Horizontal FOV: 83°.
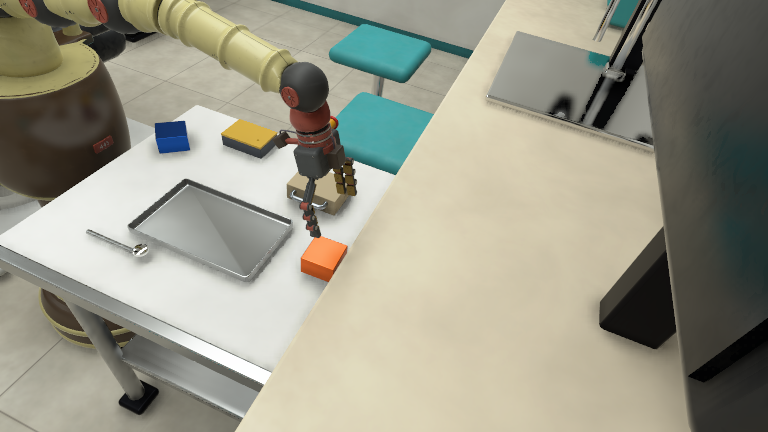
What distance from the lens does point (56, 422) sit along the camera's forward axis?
146.6 cm

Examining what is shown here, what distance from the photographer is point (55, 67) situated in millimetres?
1116

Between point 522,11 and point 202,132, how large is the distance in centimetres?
178.4

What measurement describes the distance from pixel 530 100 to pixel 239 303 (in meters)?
1.176

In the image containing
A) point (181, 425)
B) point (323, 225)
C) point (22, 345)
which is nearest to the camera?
point (323, 225)

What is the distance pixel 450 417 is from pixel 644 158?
3.655 ft

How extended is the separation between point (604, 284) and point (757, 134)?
2.169 ft

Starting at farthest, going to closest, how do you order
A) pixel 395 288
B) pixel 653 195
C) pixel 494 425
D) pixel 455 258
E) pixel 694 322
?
pixel 653 195, pixel 455 258, pixel 395 288, pixel 494 425, pixel 694 322

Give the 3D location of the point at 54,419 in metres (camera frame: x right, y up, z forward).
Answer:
(-1.113, -0.687, 1.472)

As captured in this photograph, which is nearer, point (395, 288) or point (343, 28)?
point (395, 288)

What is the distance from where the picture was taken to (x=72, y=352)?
1.638 meters

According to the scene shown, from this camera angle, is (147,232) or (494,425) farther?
(147,232)

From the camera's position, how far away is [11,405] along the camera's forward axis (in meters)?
1.485

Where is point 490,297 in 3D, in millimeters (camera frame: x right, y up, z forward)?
(225, -173, 923)

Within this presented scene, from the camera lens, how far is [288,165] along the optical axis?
4.105 ft

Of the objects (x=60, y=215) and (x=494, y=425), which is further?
(x=60, y=215)

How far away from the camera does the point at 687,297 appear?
407 mm

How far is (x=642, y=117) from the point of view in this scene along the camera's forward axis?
1544 mm

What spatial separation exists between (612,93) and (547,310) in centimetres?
111.8

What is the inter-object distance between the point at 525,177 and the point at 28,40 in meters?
1.308

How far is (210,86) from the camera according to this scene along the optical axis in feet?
10.076

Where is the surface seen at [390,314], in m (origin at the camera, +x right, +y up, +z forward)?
(0.013, -0.194, 0.861)

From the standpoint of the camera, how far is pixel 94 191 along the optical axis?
1.083 metres
